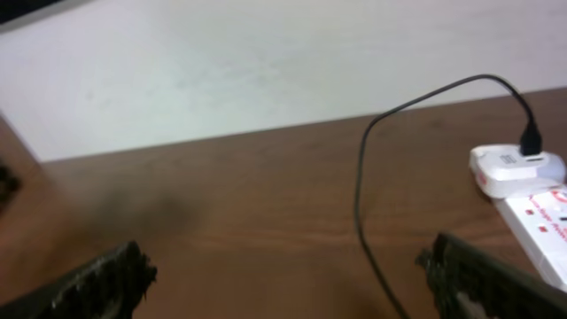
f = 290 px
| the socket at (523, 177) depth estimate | 0.289 m |
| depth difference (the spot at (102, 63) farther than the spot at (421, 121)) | 0.176 m |
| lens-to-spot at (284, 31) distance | 0.550 m |
